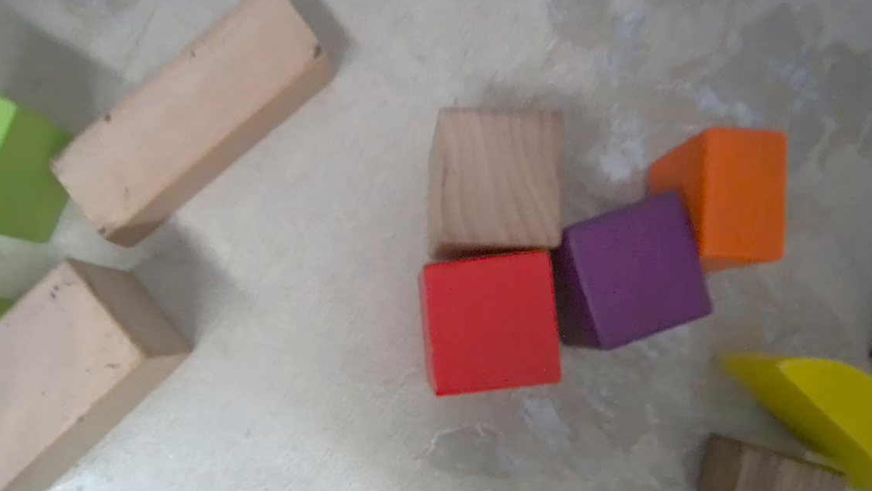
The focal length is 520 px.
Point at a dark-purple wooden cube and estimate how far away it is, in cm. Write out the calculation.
Location: (628, 272)
Edge pixels: (604, 214), (645, 337)
Size in the image = sqrt((645 - 604)^2 + (337 - 214)^2) = 130 px
Real size ≈ 2.9 cm
Depth = focal length * real size / size in the image = 520 * 2.9 / 130 = 11.6 cm
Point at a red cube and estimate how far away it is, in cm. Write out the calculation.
Location: (483, 297)
Edge pixels: (423, 330), (556, 316)
Size in the image = sqrt((556 - 423)^2 + (330 - 316)^2) = 134 px
Real size ≈ 3.2 cm
Depth = focal length * real size / size in the image = 520 * 3.2 / 134 = 12.4 cm
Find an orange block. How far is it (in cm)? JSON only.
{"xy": [727, 168], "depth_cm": 12.6}
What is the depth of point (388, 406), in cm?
15.3
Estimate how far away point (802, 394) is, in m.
0.132
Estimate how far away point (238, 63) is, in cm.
13.8
